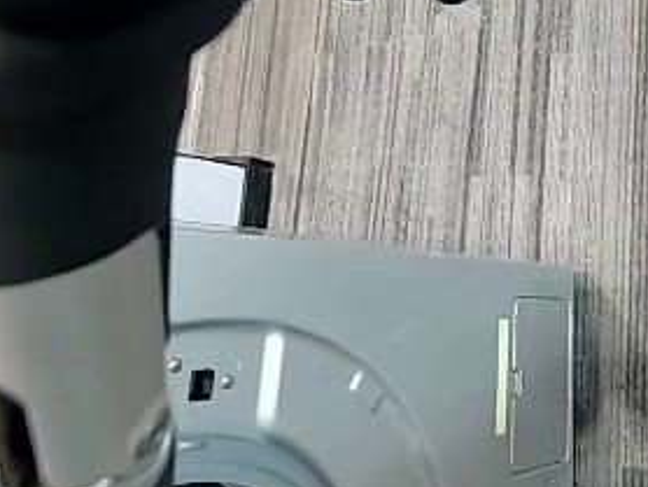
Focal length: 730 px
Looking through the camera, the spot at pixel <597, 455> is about 0.693 m away.
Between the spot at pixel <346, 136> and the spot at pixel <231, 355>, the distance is 0.604 m.
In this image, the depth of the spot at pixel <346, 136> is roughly 0.986 m.
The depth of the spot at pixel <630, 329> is 0.672 m.
